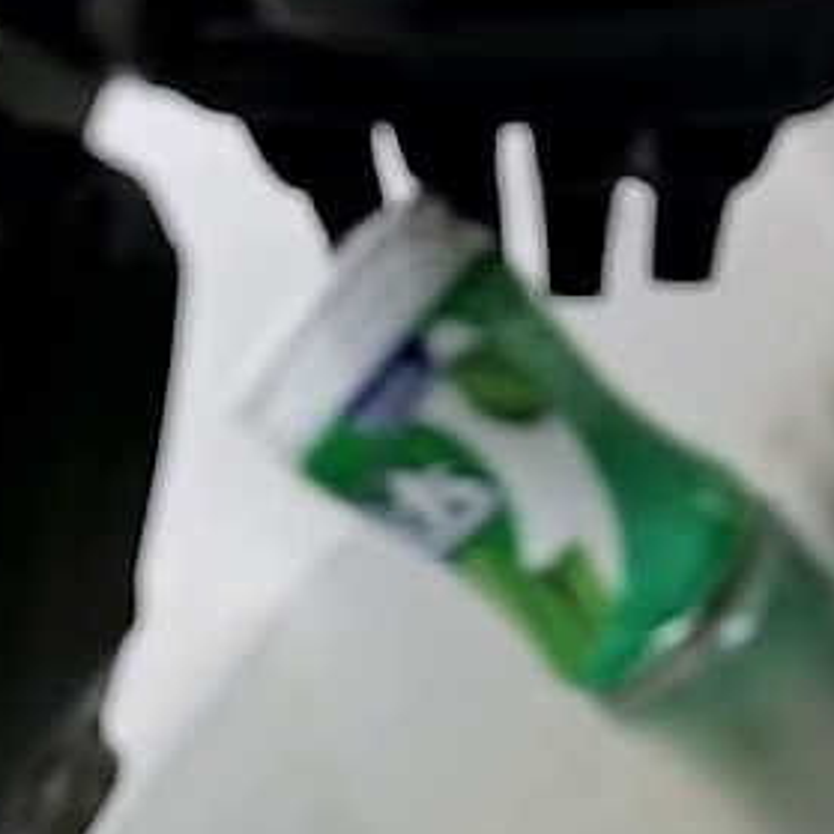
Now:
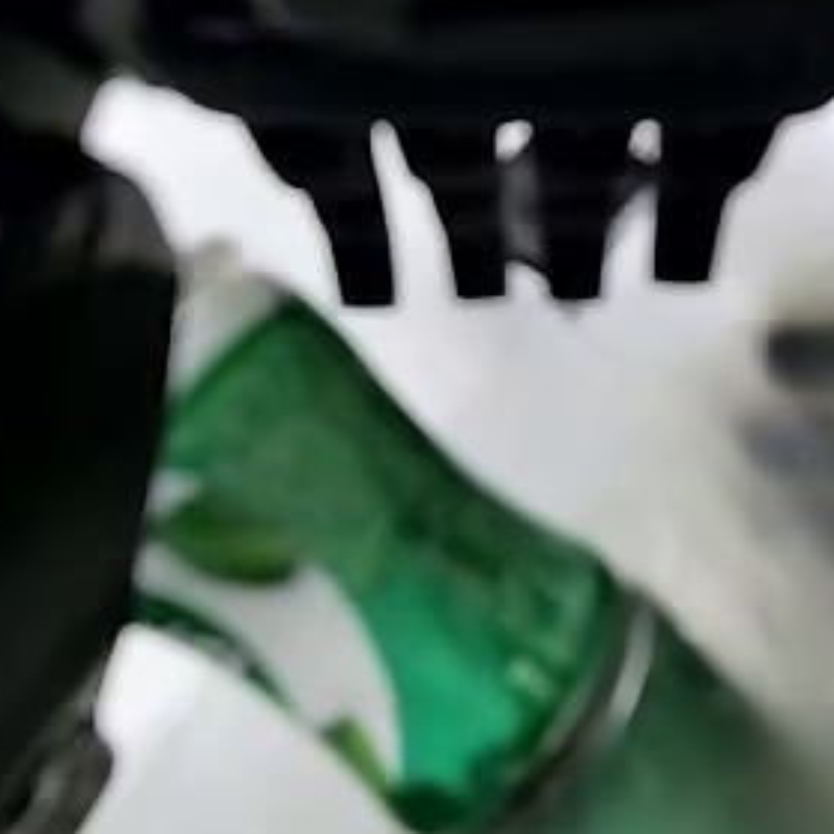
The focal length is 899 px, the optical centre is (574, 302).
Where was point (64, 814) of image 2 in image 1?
on the gripper
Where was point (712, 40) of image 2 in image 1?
on the gripper
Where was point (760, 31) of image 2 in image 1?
on the gripper
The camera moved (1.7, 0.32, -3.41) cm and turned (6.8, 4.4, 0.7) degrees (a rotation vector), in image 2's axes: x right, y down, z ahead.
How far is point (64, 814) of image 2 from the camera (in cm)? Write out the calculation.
Match in image 1: it moves with the camera, so can't triangulate
Depth by eye: about 7.7 cm
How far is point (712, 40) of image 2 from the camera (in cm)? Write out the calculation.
Match in image 1: it moves with the camera, so can't triangulate
Depth by eye: about 6.2 cm
